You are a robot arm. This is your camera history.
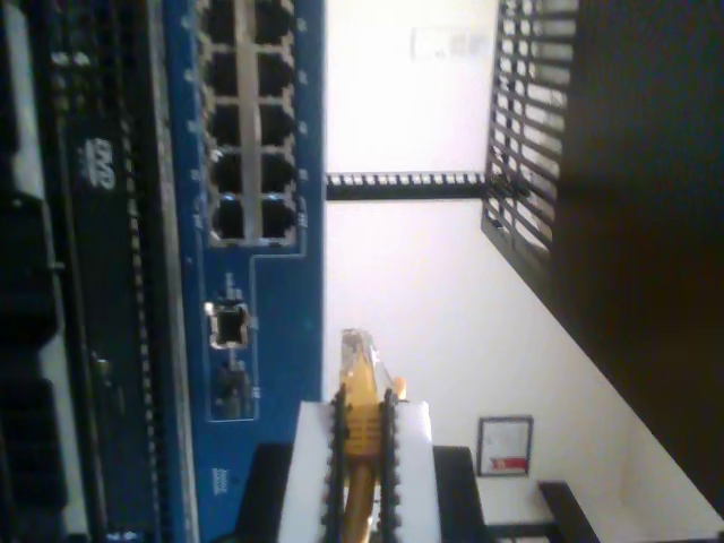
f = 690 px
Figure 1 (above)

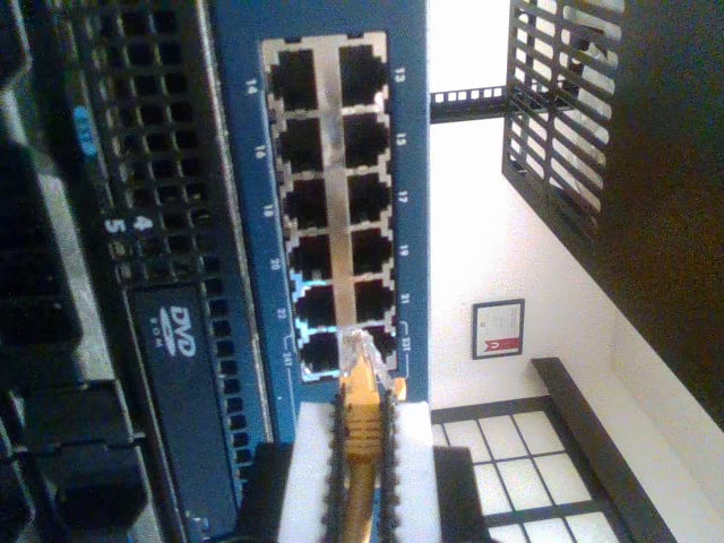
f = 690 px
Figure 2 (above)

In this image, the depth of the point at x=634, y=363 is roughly 467cm.
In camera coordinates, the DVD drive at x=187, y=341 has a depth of 15cm.
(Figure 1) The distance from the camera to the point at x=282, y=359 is 22cm.
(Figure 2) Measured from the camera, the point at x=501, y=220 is 425cm away.
